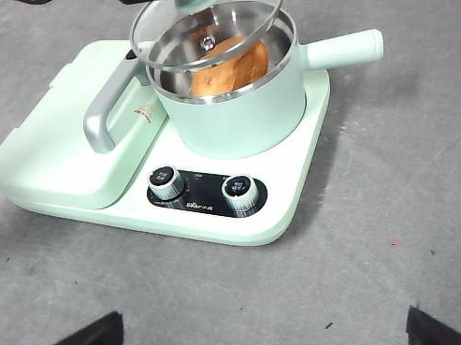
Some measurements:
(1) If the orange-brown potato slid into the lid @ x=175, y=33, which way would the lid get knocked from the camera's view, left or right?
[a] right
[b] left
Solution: [b]
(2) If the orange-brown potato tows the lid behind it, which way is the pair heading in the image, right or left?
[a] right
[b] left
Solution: [a]
